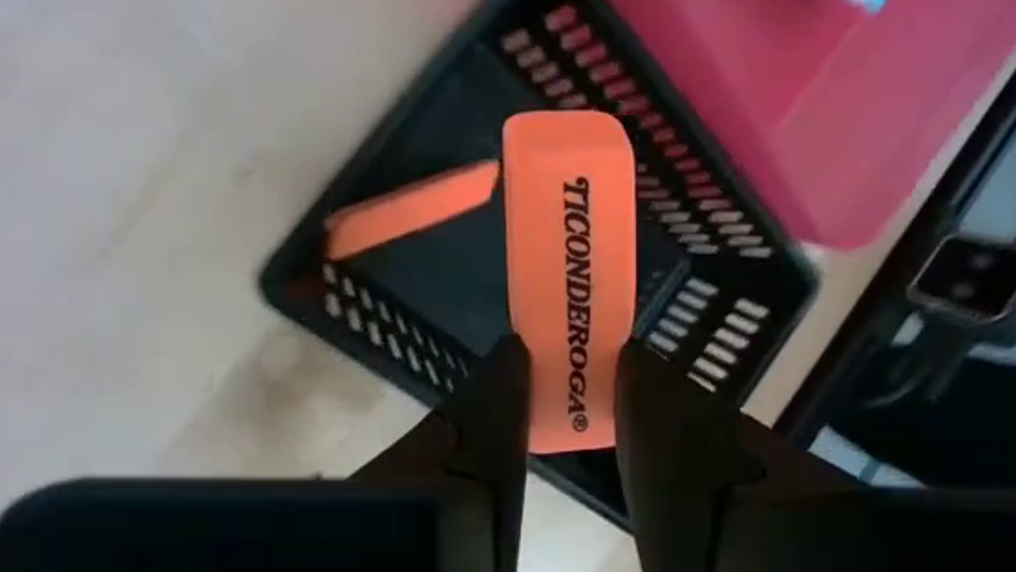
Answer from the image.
- Okay, and how long is the short orange stick near (565, 273)? Give it in millimetres.
- 57 mm
- Grasp planning: width of the short orange stick near (565, 273)? Give it in millimetres.
- 21 mm
- Please report the distance between the lens and the short orange stick near (565, 273). Give it in millimetres.
- 96 mm
